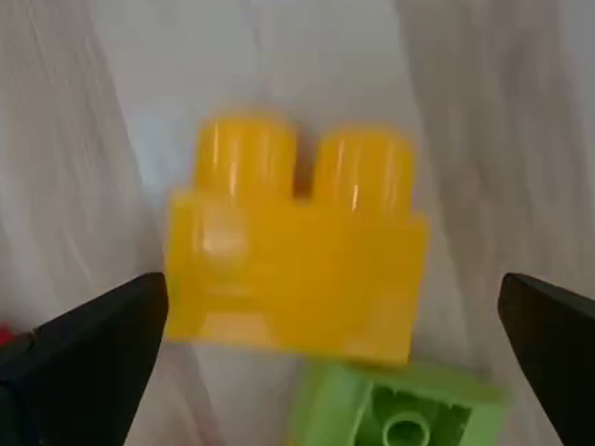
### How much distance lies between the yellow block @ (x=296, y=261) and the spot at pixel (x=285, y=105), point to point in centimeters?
Approximately 5.1 cm

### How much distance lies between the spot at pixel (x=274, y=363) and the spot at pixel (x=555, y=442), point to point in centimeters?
Approximately 9.8 cm

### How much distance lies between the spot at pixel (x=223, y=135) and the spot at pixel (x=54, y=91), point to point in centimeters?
Approximately 6.1 cm

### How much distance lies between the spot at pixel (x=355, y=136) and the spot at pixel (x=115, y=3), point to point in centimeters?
Approximately 8.1 cm

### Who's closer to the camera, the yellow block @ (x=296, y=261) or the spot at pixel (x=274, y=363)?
The yellow block @ (x=296, y=261)

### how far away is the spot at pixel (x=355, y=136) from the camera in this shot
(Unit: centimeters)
Approximately 11.4 cm

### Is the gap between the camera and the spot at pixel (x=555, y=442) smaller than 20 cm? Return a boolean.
True

